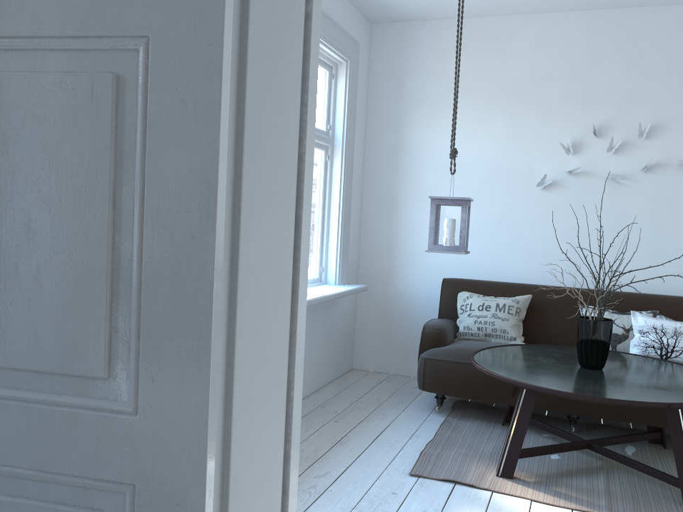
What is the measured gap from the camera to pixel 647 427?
3711 millimetres

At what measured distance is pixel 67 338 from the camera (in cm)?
104

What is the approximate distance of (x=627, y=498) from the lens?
9.62ft

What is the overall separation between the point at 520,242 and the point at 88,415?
162 inches

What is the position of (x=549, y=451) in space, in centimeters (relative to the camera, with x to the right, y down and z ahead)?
(107, 101, 325)

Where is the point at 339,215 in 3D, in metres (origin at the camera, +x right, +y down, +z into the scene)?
(-0.01, -0.30, 4.60)

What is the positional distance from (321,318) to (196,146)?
3.61m

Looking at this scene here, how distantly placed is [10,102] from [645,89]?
4.40m

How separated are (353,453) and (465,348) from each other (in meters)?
1.14

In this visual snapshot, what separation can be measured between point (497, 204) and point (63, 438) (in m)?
4.15

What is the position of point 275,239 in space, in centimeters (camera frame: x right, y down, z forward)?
(-12, -3, 118)

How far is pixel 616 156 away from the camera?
450 centimetres

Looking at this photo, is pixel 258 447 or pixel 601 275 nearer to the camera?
pixel 258 447

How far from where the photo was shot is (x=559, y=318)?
4.40m

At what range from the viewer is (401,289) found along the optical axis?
200 inches

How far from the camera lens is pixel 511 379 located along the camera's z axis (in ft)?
9.94

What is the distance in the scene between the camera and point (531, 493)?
2922mm

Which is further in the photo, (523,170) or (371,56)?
(371,56)

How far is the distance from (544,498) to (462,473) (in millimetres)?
403

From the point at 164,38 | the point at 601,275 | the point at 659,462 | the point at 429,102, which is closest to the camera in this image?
the point at 164,38

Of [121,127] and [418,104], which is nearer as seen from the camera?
[121,127]

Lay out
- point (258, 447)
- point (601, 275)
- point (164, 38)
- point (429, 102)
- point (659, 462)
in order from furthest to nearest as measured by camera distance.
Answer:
point (429, 102) > point (601, 275) > point (659, 462) > point (258, 447) > point (164, 38)

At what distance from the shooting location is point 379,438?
3572mm
